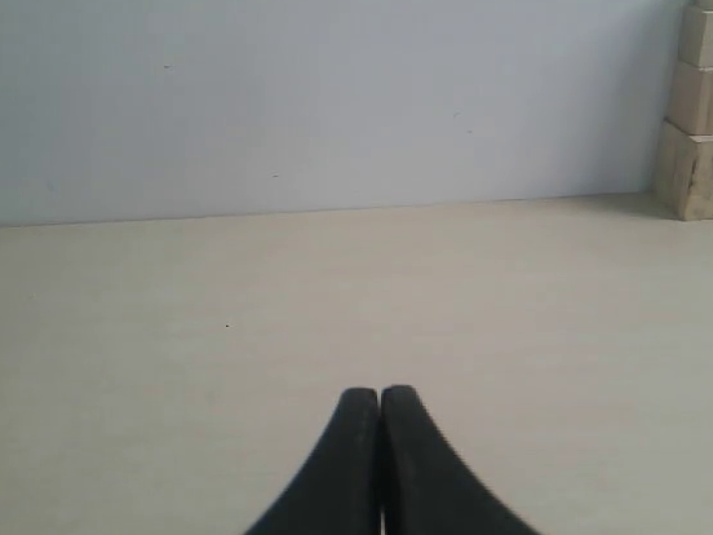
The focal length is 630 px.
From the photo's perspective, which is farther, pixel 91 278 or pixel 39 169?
pixel 39 169

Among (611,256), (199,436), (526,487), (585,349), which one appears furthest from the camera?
(611,256)

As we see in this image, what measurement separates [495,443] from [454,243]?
0.26m

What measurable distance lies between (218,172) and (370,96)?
17.7cm

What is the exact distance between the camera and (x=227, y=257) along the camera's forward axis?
24.15 inches

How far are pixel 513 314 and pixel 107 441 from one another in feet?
0.99

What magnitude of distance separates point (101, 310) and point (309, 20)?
0.32m

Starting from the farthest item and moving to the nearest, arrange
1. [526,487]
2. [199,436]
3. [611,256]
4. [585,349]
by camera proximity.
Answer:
[611,256] → [585,349] → [199,436] → [526,487]

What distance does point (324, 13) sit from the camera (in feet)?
1.93

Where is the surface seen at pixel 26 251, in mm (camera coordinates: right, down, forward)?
(-331, -16, 651)

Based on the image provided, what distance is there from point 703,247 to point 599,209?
109 mm

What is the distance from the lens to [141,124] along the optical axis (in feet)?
2.12

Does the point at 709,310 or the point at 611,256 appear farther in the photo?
the point at 611,256

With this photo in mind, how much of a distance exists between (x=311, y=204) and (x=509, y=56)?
25.0cm

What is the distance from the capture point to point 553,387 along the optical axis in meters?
0.42

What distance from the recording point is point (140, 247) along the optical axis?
2.116 feet

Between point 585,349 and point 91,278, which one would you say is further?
point 91,278

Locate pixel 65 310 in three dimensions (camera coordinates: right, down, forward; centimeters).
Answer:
(-24.6, 3.6, 54.9)

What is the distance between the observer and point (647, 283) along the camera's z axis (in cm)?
52.8

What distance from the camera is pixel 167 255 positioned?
0.62 metres

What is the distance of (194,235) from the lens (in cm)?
66.1

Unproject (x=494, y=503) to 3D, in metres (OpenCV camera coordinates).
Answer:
(0.017, 0.029, 0.078)

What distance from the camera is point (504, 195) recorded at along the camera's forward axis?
0.68 metres
